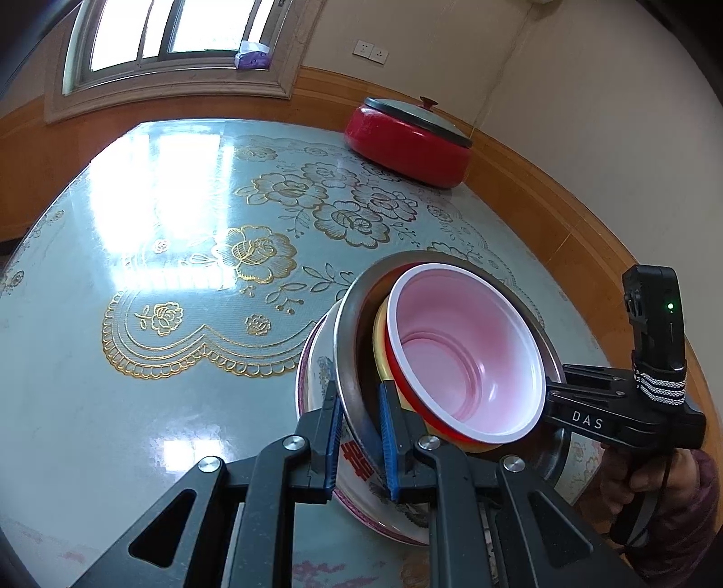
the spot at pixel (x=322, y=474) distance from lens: 2.7 inches.
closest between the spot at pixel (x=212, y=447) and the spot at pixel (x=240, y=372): The spot at pixel (x=212, y=447).
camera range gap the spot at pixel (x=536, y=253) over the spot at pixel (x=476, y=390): 39.2 inches.
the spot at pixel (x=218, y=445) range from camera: 5.6 inches.
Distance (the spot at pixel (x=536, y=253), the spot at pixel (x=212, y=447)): 58.1 inches.
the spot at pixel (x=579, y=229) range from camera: 36.4 inches.
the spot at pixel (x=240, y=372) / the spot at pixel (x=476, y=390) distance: 6.6 inches.
